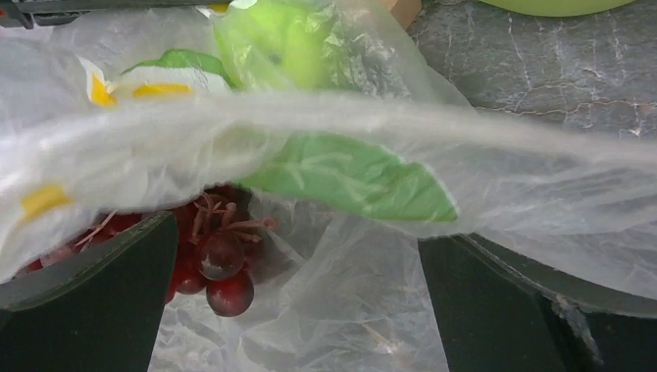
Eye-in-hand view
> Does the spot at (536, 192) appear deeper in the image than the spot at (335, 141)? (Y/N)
Y
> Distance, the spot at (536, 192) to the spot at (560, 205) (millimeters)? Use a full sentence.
A string stretched from the spot at (536, 192) to the spot at (560, 205) would measure 11 millimeters.
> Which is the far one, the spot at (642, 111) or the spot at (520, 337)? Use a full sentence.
In this photo, of the spot at (642, 111) and the spot at (520, 337), the more distant one is the spot at (642, 111).
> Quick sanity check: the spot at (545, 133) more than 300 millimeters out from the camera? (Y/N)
N
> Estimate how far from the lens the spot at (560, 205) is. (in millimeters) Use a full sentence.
The distance from the camera to the spot at (560, 205) is 175 millimeters.
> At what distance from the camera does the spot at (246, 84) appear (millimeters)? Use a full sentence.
The range from the camera to the spot at (246, 84) is 147 millimeters.
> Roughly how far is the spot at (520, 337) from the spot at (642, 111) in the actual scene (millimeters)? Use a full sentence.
The straight-line distance between the spot at (520, 337) and the spot at (642, 111) is 140 millimeters.
